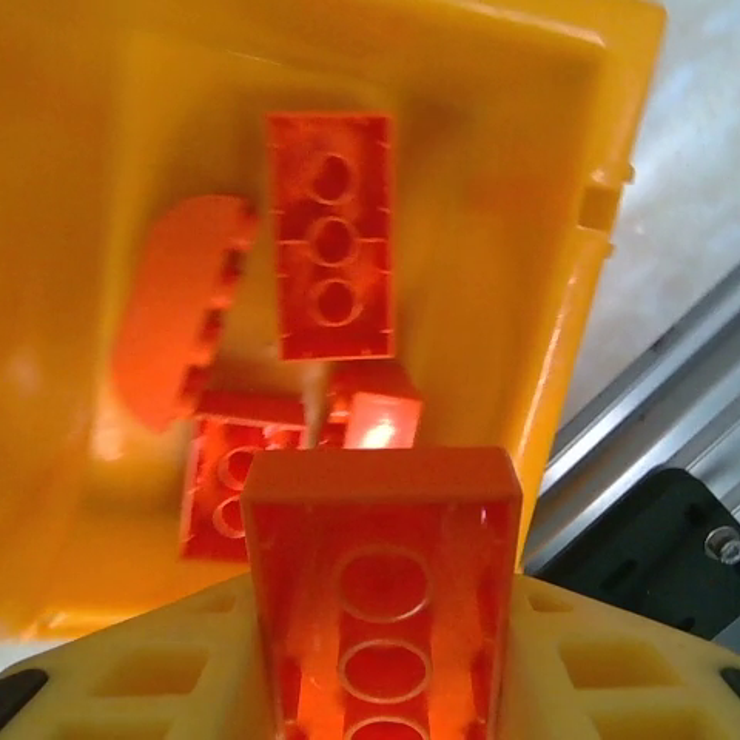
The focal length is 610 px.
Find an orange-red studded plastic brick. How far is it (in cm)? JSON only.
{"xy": [381, 548], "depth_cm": 6.8}
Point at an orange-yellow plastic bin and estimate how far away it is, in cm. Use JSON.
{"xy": [65, 119], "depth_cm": 13.2}
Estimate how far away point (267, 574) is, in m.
0.07
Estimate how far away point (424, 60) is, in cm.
13.5
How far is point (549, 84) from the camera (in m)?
0.12
